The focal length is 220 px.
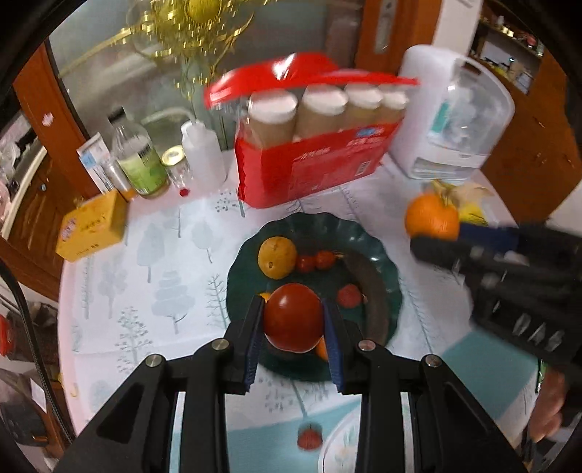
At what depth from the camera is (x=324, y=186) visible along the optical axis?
1.237 feet

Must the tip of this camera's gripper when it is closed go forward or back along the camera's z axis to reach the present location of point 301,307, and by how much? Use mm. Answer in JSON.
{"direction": "back", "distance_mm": 31}

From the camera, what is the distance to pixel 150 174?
1.083 feet

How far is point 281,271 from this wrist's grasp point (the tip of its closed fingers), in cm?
15.3

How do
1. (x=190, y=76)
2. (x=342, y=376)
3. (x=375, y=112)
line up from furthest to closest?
(x=190, y=76), (x=375, y=112), (x=342, y=376)

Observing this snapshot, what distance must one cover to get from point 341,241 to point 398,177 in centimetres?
22.4

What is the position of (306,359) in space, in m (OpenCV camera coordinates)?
(0.021, 0.141, 0.255)

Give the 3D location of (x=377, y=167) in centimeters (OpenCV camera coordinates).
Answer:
(18.9, -17.0, 43.2)

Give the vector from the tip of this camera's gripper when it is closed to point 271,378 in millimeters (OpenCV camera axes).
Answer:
(-23, 134, 121)

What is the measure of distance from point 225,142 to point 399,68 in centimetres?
44.2

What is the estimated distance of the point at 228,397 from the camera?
23.6cm

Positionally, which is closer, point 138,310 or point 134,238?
point 138,310

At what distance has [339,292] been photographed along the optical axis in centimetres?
28.3

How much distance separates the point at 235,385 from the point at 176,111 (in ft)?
1.120

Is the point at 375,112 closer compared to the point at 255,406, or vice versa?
the point at 255,406

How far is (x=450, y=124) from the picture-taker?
326 millimetres

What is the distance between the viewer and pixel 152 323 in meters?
0.274

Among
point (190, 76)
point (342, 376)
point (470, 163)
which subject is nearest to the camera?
point (342, 376)

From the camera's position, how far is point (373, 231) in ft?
1.168

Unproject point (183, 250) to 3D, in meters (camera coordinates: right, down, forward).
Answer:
(-0.170, 0.007, 0.332)

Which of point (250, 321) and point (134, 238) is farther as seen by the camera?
point (134, 238)

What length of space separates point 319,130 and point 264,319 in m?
0.236

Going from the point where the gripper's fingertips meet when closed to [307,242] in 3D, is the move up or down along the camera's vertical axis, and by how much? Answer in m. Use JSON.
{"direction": "up", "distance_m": 0.041}

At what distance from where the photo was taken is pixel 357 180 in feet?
1.345

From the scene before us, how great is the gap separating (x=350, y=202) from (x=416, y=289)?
188 mm

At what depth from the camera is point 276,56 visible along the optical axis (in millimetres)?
315

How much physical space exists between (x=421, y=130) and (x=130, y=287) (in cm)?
57.0
